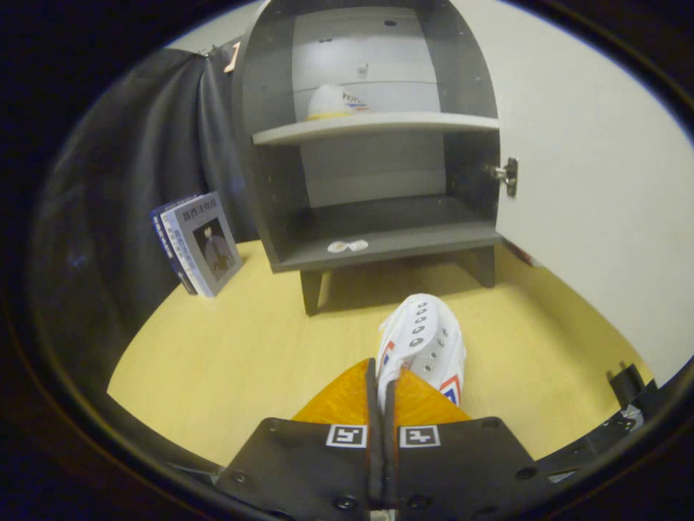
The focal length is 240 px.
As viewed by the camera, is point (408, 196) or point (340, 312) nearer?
point (340, 312)

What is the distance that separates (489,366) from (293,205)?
44.7 cm

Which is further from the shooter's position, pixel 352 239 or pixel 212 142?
pixel 212 142

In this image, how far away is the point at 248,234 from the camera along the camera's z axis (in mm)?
810

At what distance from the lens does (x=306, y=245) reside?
0.376 m

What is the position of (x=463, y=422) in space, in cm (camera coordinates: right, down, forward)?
(4.0, 6.9, 6.0)

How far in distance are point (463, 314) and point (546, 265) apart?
0.174m

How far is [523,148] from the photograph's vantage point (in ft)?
0.663

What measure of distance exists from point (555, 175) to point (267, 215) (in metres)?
0.360

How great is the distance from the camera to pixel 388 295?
0.429m

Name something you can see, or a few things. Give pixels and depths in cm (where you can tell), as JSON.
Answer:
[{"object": "grey shoe cabinet", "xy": [262, 187], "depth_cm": 29.5}, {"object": "white shoe", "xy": [425, 336]}]

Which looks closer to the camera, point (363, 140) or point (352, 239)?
point (352, 239)

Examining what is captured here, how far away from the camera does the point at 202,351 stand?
0.350m

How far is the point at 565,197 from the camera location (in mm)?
159

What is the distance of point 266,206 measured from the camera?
307mm

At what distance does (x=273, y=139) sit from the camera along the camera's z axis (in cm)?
25.3

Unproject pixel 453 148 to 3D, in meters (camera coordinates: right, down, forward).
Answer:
(0.232, -0.300, 0.448)

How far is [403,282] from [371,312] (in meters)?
0.109
